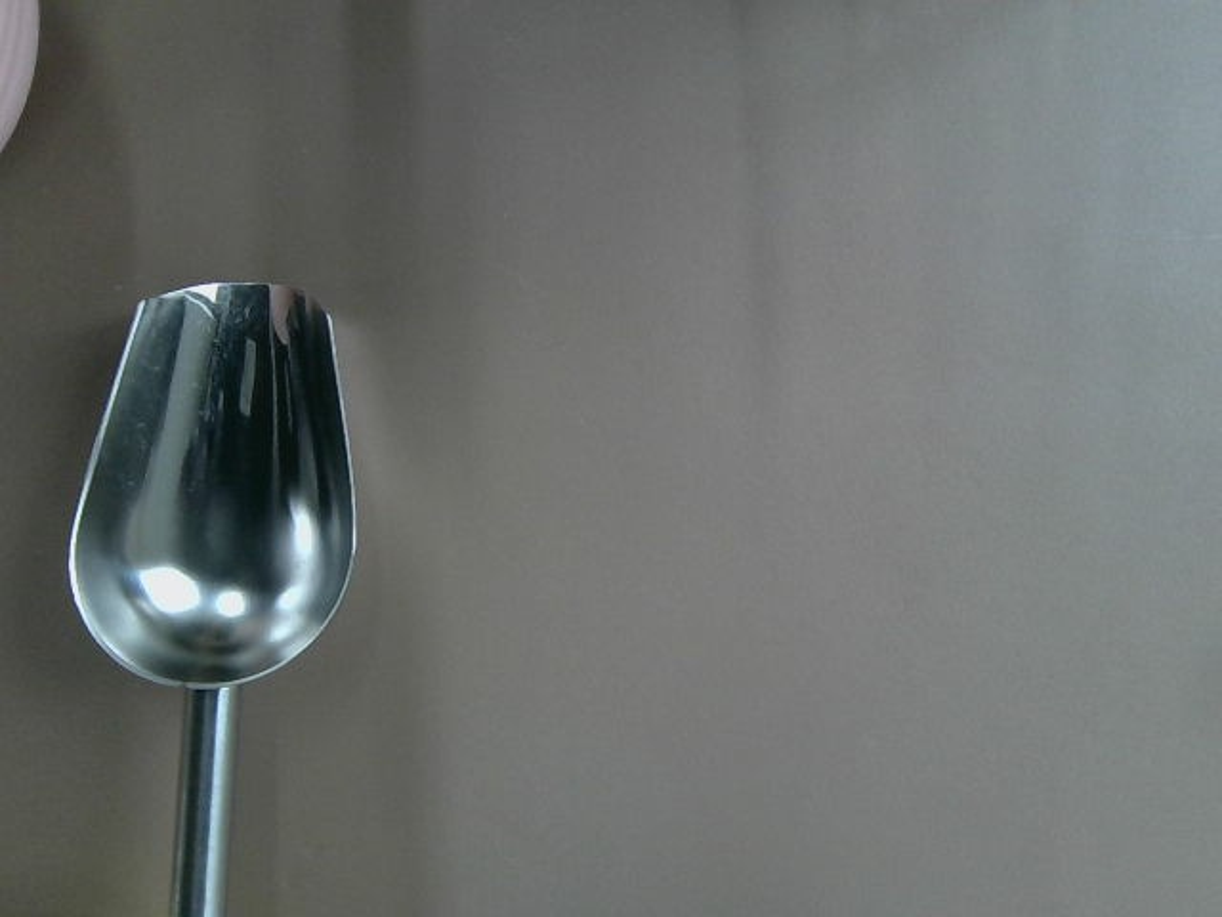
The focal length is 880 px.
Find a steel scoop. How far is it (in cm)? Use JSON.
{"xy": [214, 533], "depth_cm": 32.2}
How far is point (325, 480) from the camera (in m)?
0.335
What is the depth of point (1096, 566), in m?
0.379
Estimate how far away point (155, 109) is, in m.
0.340
